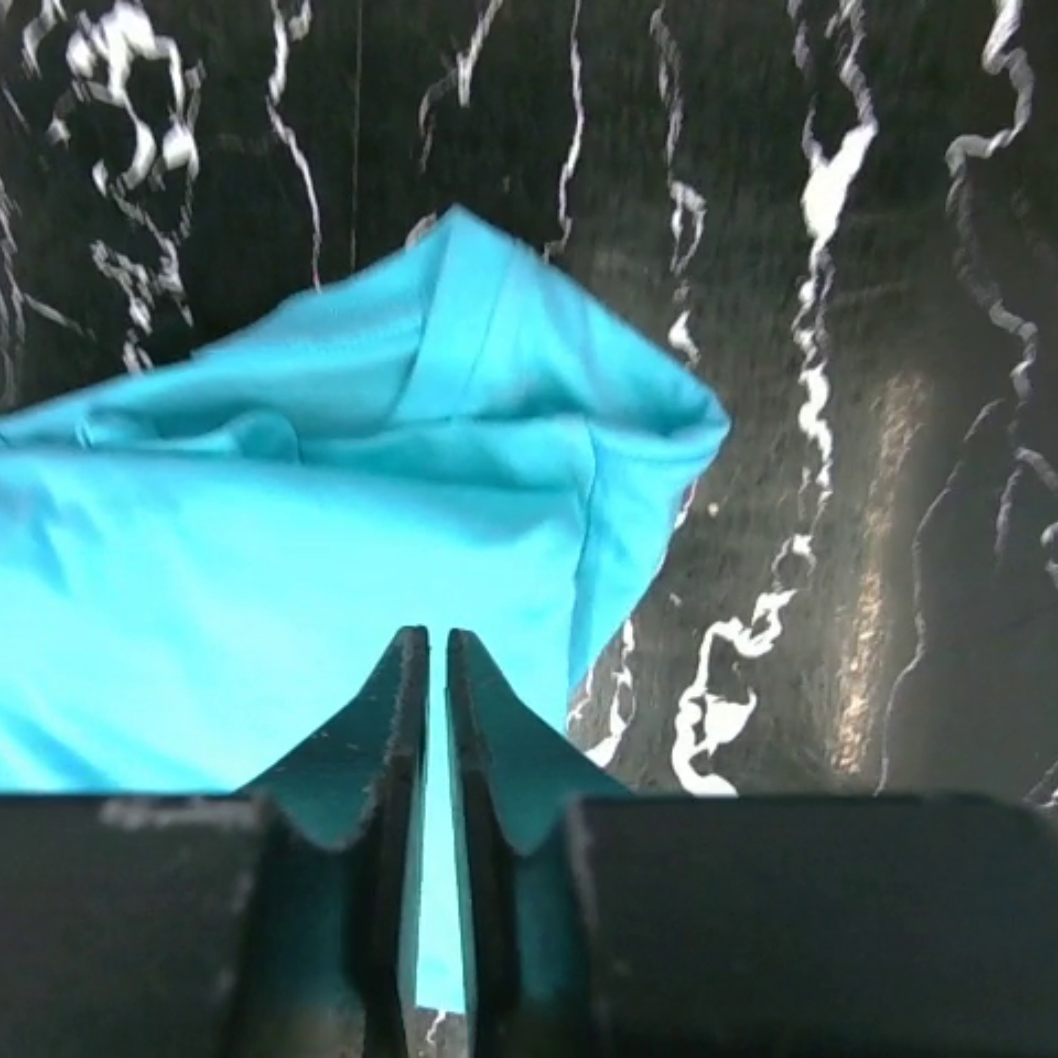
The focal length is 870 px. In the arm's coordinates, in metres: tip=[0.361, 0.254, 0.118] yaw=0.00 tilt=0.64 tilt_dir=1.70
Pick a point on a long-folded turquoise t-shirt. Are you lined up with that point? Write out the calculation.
Long-folded turquoise t-shirt: at (120, 585)
Going straight down, the gripper lands at: (466, 544)
Gap right in the picture ~ -0.095 m
Gap up in the picture ~ -0.013 m
Picture right, in the arm's axes = (cos(yaw), sin(yaw)) = (cos(0.00), sin(0.00)) = (1.000, 0.000)
Picture up, in the arm's axes = (-sin(yaw), cos(yaw)) = (0.000, 1.000)
Move = gap right * picture right + gap up * picture up = -0.095 * (1.000, 0.000) + (-0.013) * (0.000, 1.000) = (-0.095, -0.013) m
Target = tip + move = (0.361, 0.254) + (-0.095, -0.013) = (0.266, 0.241) m
Length of the move = sqrt((-0.095)**2 + (-0.013)**2) = 0.096 m
Lined up (within 0.02 m)? 0.096 >= 0.02, so no
